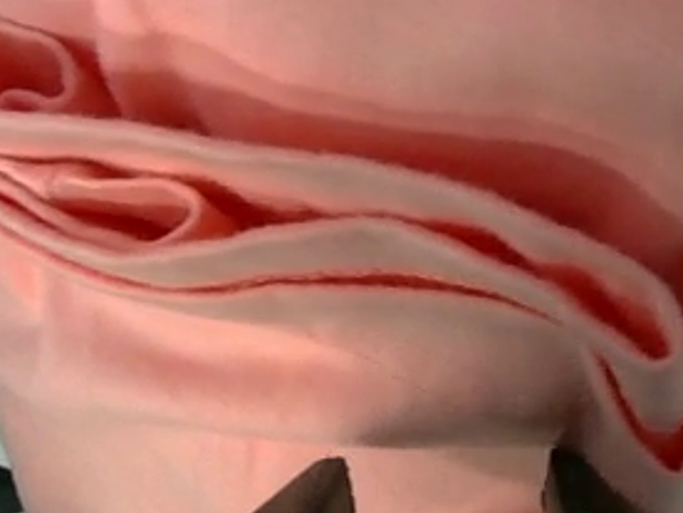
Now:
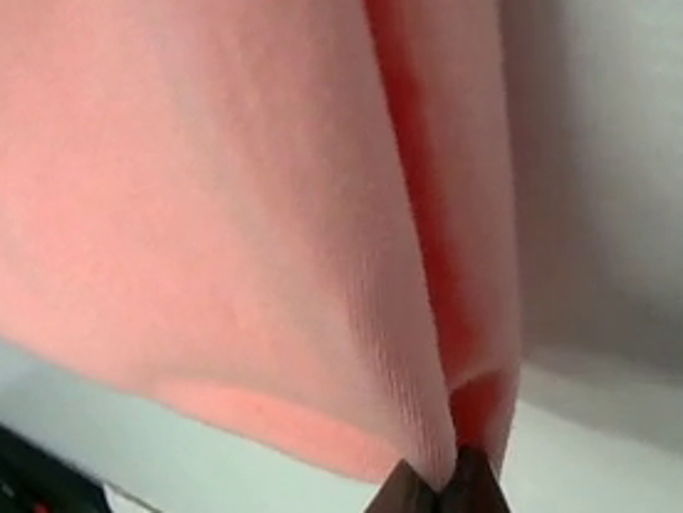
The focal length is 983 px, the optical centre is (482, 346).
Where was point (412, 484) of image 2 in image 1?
on the gripper
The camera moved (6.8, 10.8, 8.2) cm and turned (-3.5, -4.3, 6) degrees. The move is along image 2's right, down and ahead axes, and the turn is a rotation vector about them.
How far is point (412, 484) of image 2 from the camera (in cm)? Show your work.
Same point in image 1: it moves with the camera, so can't triangulate
Depth by eye ≈ 12.8 cm
